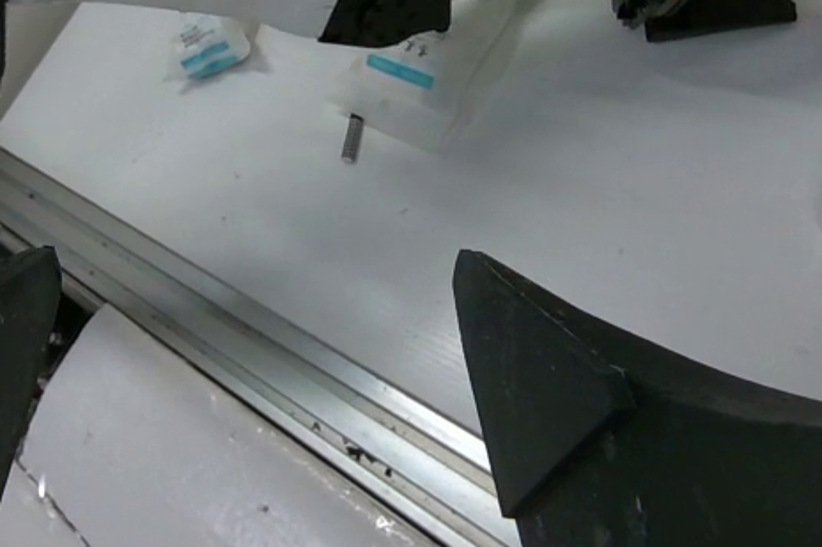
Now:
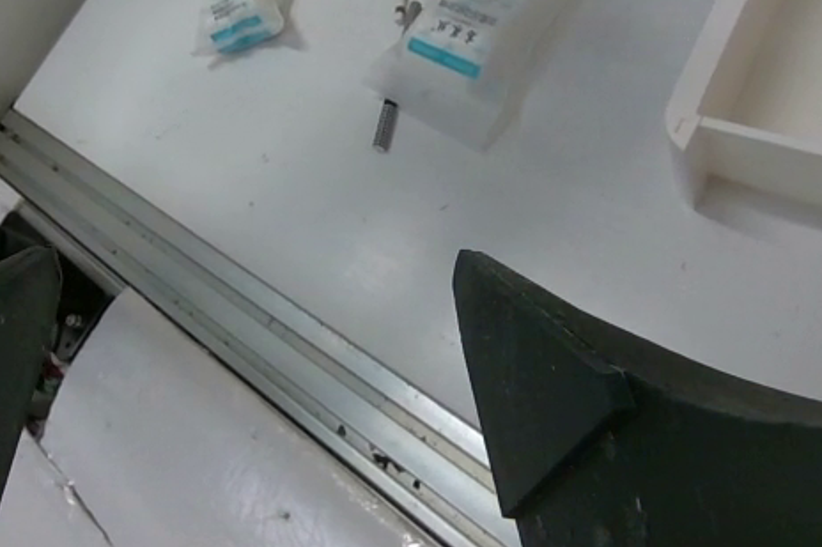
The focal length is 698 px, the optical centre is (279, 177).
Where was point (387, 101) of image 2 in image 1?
[353, 116]
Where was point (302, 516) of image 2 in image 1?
[279, 508]
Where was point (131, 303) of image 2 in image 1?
[110, 318]
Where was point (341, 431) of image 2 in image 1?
[315, 427]
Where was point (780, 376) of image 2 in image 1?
[712, 343]
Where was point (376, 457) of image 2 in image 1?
[349, 450]
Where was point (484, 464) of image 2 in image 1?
[455, 450]
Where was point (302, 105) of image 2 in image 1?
[269, 123]
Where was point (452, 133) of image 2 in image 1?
[410, 142]
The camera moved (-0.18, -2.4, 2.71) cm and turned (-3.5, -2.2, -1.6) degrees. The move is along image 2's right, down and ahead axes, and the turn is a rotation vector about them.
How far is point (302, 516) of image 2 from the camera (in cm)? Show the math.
Same point in image 1: (279, 508)
Lens distortion: small
Without the rotation = (279, 508) rotated by (3.5, 2.2, 1.6) degrees = (297, 458)
Shift in y = 458 - 516 = -58 px
Pixels from centre = 458 - 177 = 281 px
Depth = (focal length * move down - pixels from centre * move ahead) / shift = (698 * (-2.4) - 281 * 2.71) / (-58) = (-1675.2 - 761.51) / (-58) = -2436.71 / (-58) = 42.0 cm
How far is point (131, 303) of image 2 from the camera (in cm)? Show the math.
Same point in image 1: (110, 318)
Lens distortion: small
Without the rotation = (110, 318) rotated by (3.5, 2.2, 1.6) degrees = (136, 269)
Shift in y = 269 - 303 = -34 px
Pixels from centre = 269 - 177 = 92 px
Depth = (focal length * move down - pixels from centre * move ahead) / shift = (698 * (-2.4) - 92 * 2.71) / (-34) = (-1675.2 - 249.32) / (-34) = -1924.52 / (-34) = 56.6 cm
